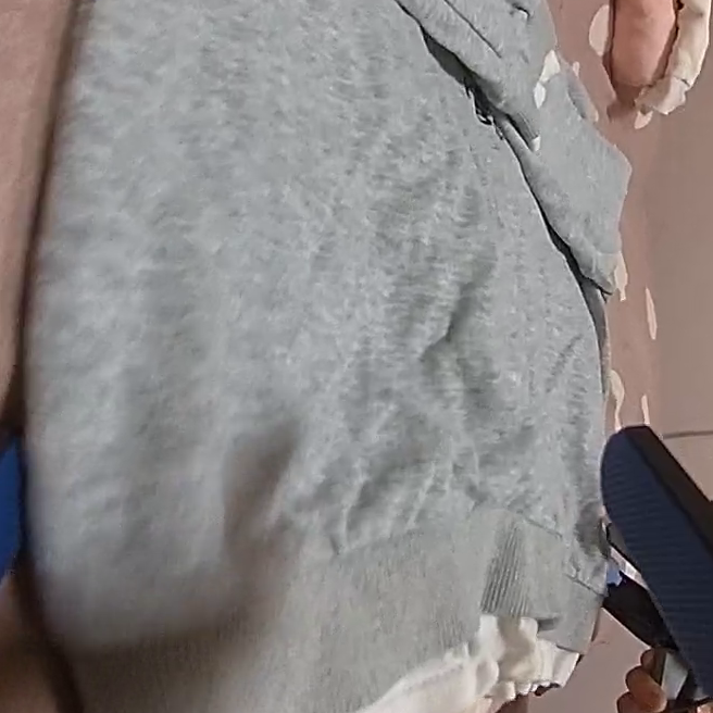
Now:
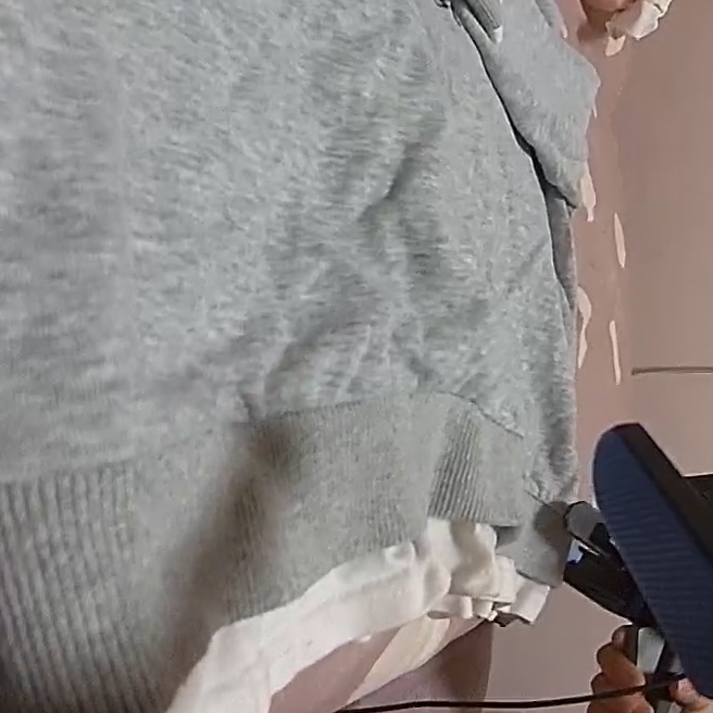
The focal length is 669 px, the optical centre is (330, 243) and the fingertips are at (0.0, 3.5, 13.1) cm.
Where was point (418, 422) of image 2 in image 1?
[474, 537]
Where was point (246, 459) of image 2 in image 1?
[332, 590]
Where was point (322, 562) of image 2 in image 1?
[397, 669]
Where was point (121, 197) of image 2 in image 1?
[216, 395]
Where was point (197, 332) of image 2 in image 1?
[288, 484]
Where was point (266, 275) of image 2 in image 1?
[343, 422]
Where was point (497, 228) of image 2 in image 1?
[537, 336]
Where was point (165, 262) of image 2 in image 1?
[262, 437]
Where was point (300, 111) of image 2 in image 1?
[368, 265]
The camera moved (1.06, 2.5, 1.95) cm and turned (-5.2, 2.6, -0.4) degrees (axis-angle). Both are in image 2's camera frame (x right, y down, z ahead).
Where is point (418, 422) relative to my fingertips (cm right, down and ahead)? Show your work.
Match in image 1: (474, 537)
Lens distortion: too large to triangulate
Depth: about 18.2 cm
Right of the camera: about 2.5 cm
Down from the camera: about 5.0 cm
From the fingertips = (right, down, depth) - fingertips = (2.5, 5.0, 18.2) - (0.0, 3.5, 13.1) = (2.5, 1.5, 5.1) cm
Would the fingertips close on that exact spot? no
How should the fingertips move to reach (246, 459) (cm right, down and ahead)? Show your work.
Match in image 1: (332, 590)
Lens distortion: too large to triangulate
Depth: about 13.0 cm
Right of the camera: about -1.7 cm
Down from the camera: about 4.4 cm
From the fingertips = (right, down, depth) - fingertips = (-1.7, 4.4, 13.0) - (0.0, 3.5, 13.1) = (-1.7, 0.9, -0.1) cm
Would the fingertips close on that exact spot? yes
